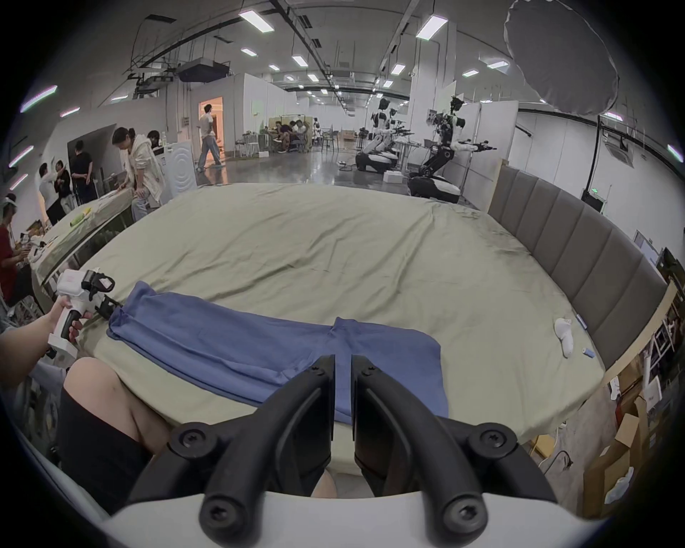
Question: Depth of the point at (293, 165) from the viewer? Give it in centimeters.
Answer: The depth is 406.2 centimeters.

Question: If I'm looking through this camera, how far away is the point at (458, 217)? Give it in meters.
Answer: Maybe 0.888 meters.

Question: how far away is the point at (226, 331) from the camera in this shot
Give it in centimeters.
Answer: The point at (226, 331) sits about 30.8 centimeters away.

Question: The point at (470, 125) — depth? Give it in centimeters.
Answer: The camera is 236.1 centimeters from the point at (470, 125).

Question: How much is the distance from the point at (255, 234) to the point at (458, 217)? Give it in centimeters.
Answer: Around 91.6 centimeters, point to point.

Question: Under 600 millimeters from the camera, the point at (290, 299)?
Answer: yep

